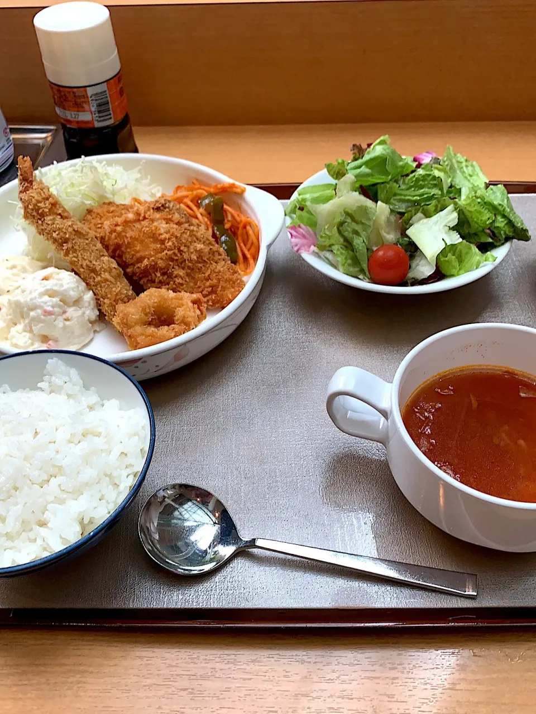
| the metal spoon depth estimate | 41 cm |
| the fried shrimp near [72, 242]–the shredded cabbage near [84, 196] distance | 6 cm |
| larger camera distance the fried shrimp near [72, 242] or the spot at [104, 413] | the fried shrimp near [72, 242] |
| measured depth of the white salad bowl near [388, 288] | 50 cm |
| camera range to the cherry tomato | 52 cm |
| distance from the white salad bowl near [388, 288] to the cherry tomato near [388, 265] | 2 cm |
